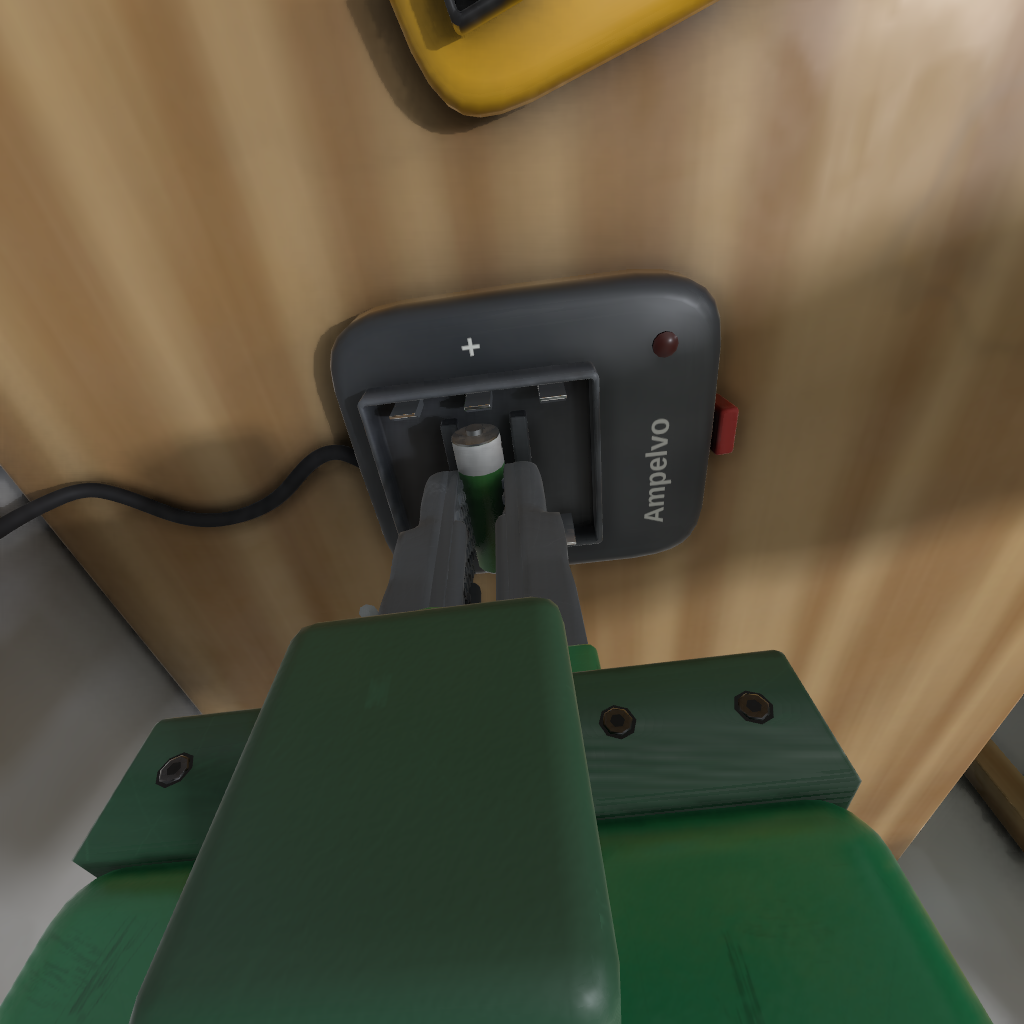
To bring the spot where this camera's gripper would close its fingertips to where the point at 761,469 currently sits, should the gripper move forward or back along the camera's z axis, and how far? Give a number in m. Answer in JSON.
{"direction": "forward", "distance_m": 0.049}

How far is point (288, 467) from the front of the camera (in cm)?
20.4

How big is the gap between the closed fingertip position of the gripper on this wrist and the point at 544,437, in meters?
0.032

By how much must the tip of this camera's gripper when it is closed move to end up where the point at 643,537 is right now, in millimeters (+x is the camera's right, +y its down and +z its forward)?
(60, 13, 41)

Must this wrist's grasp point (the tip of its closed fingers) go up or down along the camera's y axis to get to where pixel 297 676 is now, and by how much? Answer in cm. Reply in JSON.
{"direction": "down", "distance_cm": 2.0}

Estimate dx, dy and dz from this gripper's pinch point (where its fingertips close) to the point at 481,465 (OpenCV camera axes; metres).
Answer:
(-0.001, -0.011, -0.017)

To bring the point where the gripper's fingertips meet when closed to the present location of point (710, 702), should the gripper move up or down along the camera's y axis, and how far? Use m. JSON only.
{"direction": "down", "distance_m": 0.028}

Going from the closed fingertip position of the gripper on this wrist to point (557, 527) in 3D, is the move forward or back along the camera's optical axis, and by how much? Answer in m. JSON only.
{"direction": "back", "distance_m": 0.040}

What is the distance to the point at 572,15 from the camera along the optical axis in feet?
0.376

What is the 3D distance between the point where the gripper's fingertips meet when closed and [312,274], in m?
0.096

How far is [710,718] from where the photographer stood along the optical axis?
64mm

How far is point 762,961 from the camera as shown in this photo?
4.4 centimetres

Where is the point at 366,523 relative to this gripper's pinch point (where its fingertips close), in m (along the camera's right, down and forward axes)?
(-0.057, 0.008, 0.062)

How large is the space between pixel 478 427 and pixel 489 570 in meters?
0.049

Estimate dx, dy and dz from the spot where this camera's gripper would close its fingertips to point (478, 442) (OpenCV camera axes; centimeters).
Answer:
(-0.2, -1.7, -2.0)

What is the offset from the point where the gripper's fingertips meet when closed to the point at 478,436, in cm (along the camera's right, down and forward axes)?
(-0.2, -1.9, -1.7)

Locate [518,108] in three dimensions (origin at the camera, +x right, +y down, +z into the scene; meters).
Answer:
(0.002, -0.114, 0.139)

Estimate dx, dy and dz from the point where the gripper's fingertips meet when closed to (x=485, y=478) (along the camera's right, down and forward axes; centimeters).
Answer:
(0.0, -0.7, -1.4)
